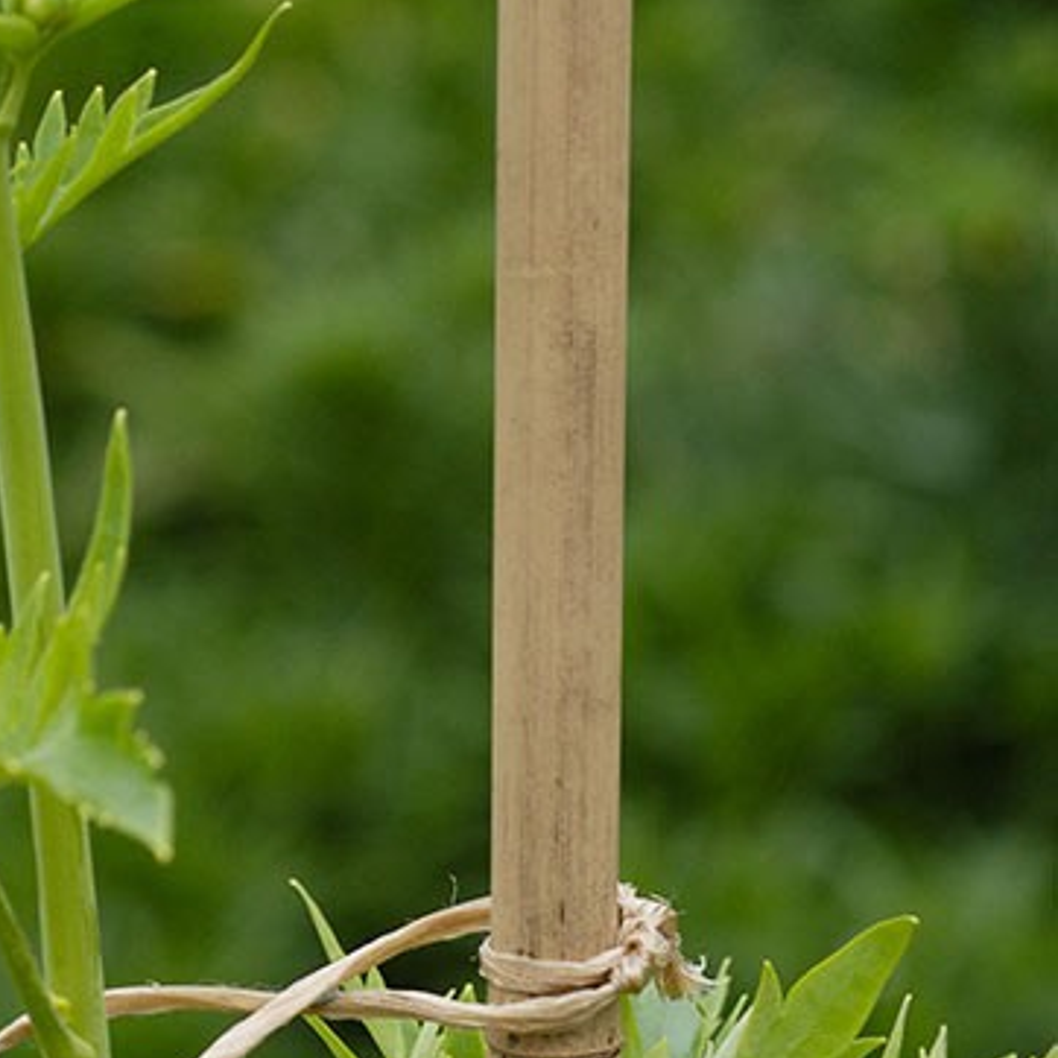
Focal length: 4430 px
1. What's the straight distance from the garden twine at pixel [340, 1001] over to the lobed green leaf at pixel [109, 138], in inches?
About 4.1 inches.
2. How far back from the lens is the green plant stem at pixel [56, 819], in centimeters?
About 49.0 centimeters.
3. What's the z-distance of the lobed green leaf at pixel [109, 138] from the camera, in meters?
About 0.496 meters.
